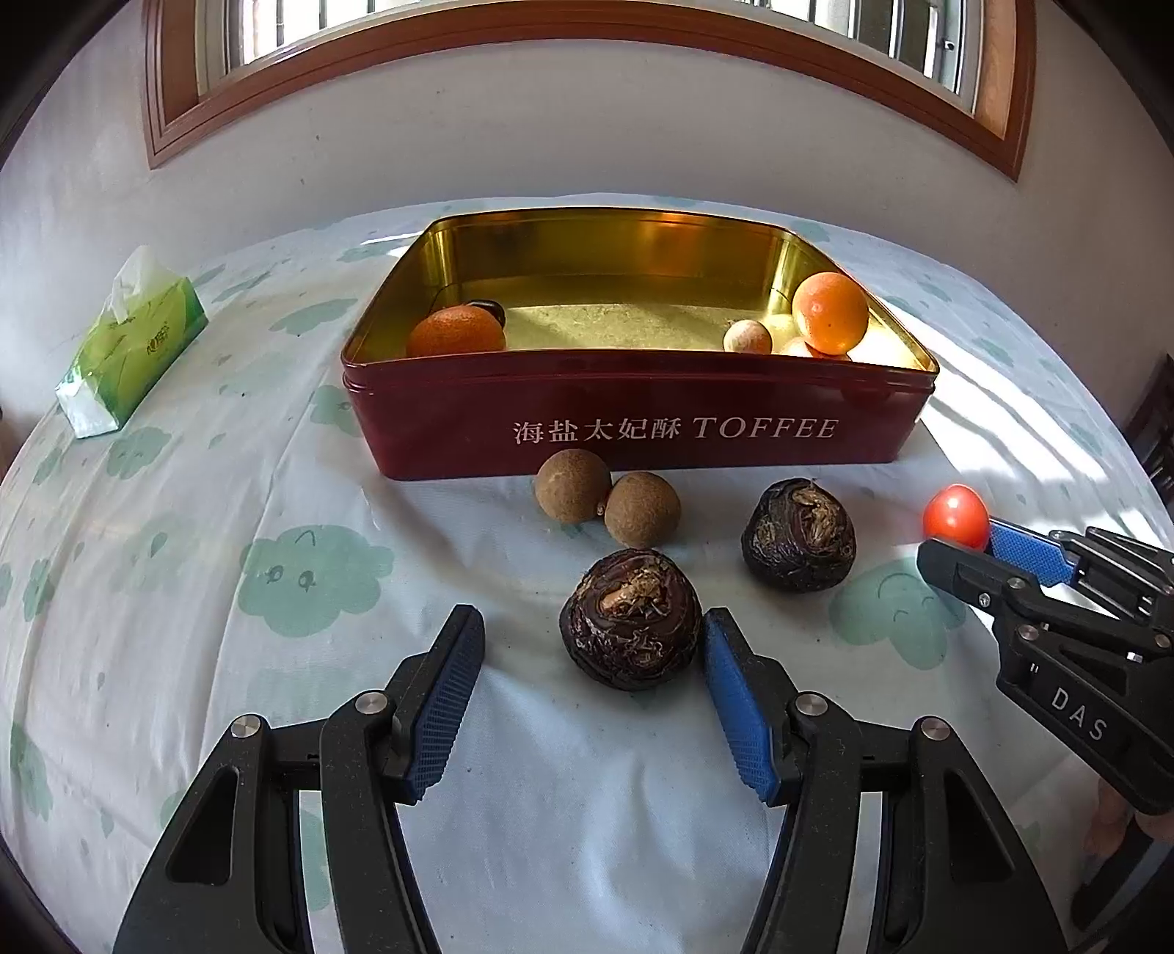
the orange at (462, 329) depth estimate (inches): 7
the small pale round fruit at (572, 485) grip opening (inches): 1
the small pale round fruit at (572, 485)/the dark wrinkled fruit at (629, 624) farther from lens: small pale round fruit
